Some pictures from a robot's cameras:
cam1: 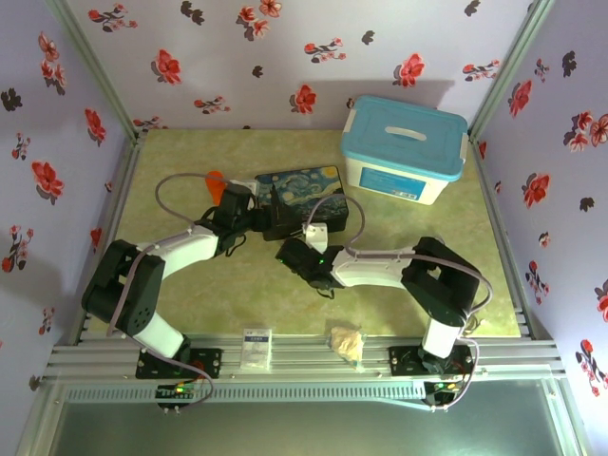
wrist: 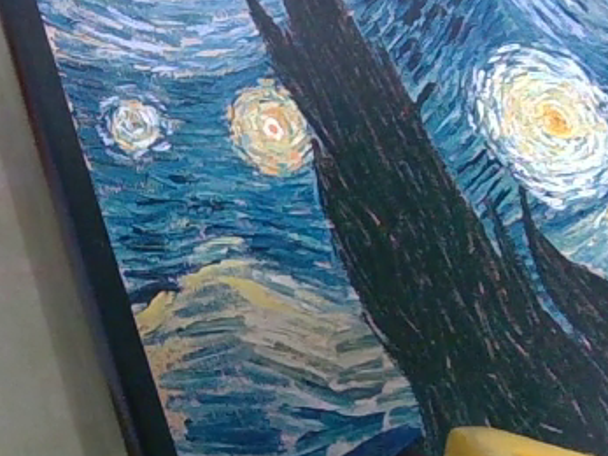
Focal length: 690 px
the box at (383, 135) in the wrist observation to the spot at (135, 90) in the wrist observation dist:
4.0 centimeters
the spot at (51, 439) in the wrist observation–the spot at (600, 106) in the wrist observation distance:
13.6 centimeters
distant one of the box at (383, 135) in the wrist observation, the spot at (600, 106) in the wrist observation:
the spot at (600, 106) in the wrist observation
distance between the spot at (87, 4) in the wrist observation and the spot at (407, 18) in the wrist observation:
5.6 centimeters
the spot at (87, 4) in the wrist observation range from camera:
10.0 centimeters
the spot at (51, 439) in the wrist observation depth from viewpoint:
15.6 centimeters
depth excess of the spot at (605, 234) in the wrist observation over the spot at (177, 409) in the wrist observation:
3.7 centimeters
